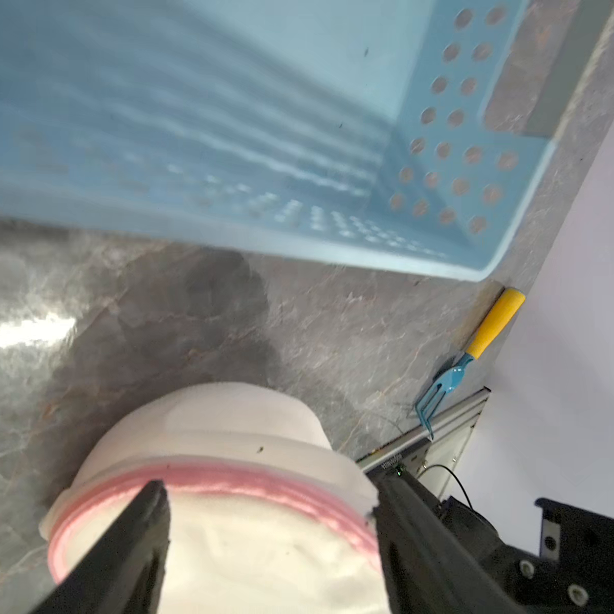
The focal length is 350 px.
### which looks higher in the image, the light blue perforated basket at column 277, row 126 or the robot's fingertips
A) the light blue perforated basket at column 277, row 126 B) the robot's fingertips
A) the light blue perforated basket at column 277, row 126

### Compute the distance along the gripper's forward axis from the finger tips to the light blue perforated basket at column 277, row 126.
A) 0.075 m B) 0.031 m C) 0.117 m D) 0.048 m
C) 0.117 m

